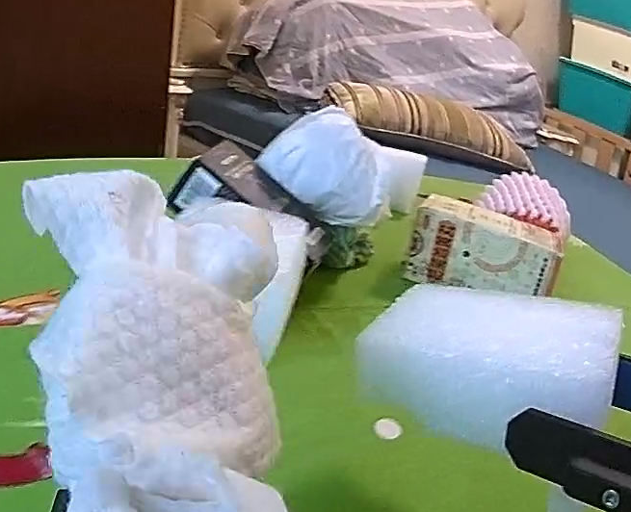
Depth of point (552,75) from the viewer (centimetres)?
Depth: 344 cm.
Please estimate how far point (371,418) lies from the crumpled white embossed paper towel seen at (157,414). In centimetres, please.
Straight line: 17 cm.
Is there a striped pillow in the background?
Yes, a striped pillow is lying in the background.
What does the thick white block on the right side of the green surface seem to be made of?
It seems to be made of foam.
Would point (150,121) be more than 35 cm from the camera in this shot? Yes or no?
Yes.
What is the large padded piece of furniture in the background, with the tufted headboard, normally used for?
It is normally used for sleeping.
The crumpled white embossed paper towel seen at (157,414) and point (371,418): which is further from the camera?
Point (371,418) is the farther one.
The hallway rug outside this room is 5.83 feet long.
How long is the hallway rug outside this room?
The hallway rug is 5.83 feet long.
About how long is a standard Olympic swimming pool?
A standard Olympic swimming pool is 50 meters long.
